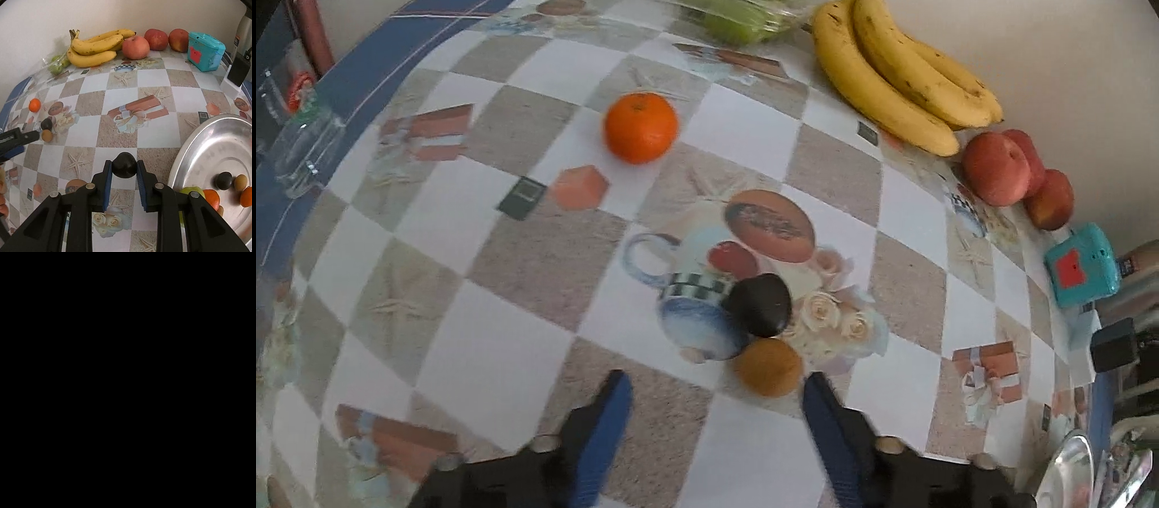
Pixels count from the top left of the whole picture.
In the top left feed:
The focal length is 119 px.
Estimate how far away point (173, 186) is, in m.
0.11
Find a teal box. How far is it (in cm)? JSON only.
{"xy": [205, 51], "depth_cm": 16.6}
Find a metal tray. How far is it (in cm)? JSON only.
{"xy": [208, 135], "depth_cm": 14.0}
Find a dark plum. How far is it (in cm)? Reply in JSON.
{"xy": [124, 164], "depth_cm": 11.3}
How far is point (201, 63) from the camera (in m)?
0.20
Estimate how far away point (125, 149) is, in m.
0.18
